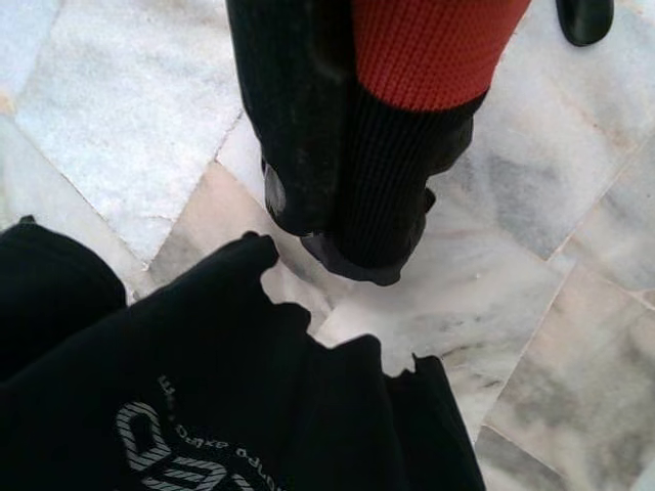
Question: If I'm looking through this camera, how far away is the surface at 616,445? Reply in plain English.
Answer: Somewhere near 70.3 centimetres.

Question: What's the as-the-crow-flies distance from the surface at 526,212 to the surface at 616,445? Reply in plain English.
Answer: 45.7 centimetres

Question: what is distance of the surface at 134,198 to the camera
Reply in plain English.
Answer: 67.0 centimetres or so.

